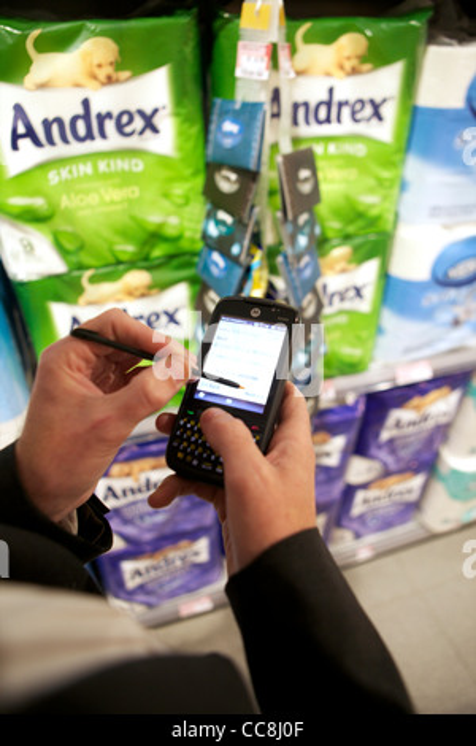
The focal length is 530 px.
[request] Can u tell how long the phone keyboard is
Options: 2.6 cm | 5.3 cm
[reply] 5.3 cm
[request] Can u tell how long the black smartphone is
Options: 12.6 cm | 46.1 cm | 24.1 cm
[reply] 12.6 cm
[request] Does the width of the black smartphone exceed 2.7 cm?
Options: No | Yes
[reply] Yes
